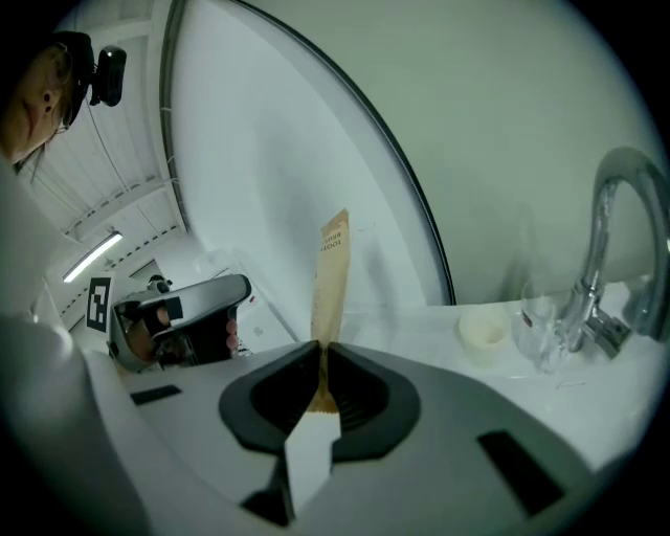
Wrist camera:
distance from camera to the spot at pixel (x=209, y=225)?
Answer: Approximately 1102 millimeters
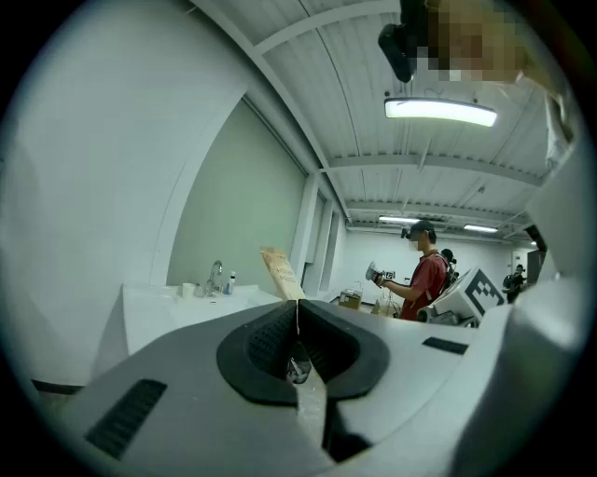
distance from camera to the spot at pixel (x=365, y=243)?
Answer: Approximately 4111 millimeters
